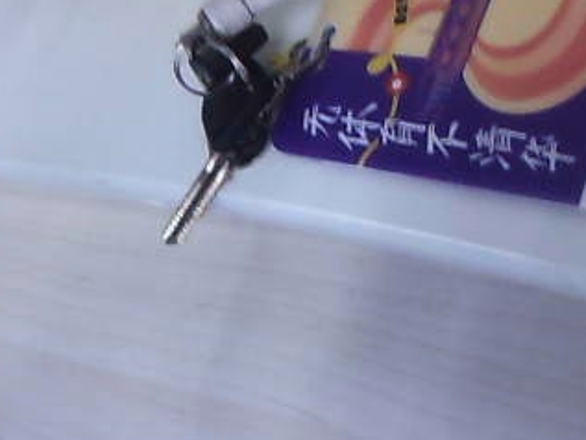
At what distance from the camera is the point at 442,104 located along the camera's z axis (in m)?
0.22

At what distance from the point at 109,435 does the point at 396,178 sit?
163 millimetres

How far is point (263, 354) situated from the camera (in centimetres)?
29.9

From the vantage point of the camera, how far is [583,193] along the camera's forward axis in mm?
193

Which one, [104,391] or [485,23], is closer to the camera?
[485,23]

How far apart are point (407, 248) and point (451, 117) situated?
0.119 ft

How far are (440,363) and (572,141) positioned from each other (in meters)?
0.09

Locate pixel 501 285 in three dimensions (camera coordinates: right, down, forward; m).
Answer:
(0.066, 0.021, 0.262)

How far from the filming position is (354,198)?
232 mm

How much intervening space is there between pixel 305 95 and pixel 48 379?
17.6cm

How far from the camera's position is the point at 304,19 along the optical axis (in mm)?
263

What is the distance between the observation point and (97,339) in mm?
342

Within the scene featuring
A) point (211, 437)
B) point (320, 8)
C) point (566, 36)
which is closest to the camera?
point (566, 36)

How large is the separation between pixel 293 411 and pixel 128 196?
3.60 inches

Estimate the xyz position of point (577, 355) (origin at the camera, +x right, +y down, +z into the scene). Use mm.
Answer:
(83, 40, 241)

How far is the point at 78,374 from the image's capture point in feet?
1.12

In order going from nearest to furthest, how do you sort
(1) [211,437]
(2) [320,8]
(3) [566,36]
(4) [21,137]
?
(3) [566,36] < (2) [320,8] < (1) [211,437] < (4) [21,137]

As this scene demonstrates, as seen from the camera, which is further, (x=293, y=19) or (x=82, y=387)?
(x=82, y=387)

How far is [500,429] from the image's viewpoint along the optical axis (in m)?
0.24

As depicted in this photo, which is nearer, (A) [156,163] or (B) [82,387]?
(A) [156,163]

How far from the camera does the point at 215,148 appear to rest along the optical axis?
0.827 feet

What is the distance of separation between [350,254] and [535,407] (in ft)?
0.28

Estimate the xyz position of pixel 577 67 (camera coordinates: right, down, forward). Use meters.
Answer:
(0.070, -0.037, 0.206)
